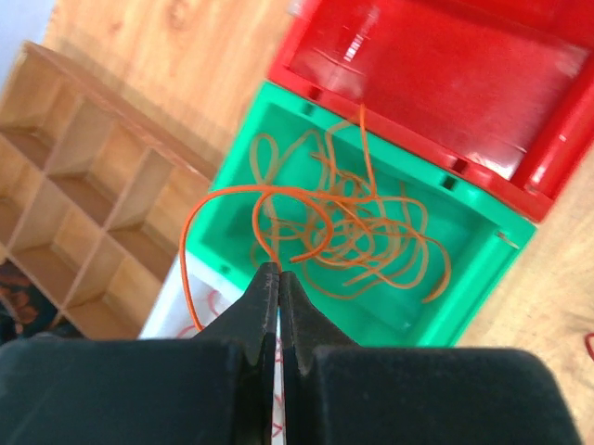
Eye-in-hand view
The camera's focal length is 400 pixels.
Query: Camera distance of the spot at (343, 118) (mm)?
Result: The camera is 228mm from the spot at (343, 118).
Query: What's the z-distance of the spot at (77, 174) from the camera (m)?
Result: Approximately 0.37m.
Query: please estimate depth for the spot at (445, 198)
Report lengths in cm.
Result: I'd estimate 28cm.
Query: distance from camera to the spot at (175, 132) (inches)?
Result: Depth: 14in.
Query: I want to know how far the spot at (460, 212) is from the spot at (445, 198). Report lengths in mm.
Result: I get 14mm.
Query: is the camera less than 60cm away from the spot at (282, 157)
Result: Yes
